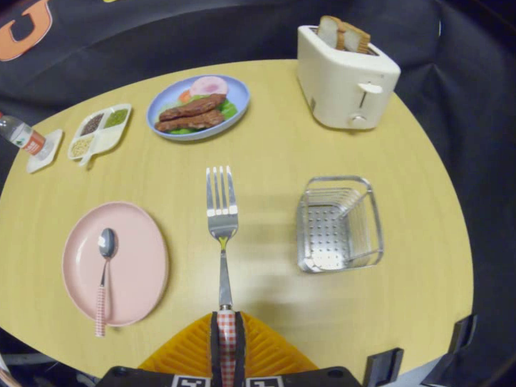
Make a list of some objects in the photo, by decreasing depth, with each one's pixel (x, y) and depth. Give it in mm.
- white divided sauce dish: [104, 139]; 406 mm
- blue plate: [239, 93]; 399 mm
- brown cooked meat: [199, 106]; 363 mm
- brown cooked meat: [209, 119]; 353 mm
- silver spoon: [107, 239]; 323 mm
- pink plate: [137, 275]; 310 mm
- metal wire basket: [338, 227]; 294 mm
- white toaster: [341, 89]; 255 mm

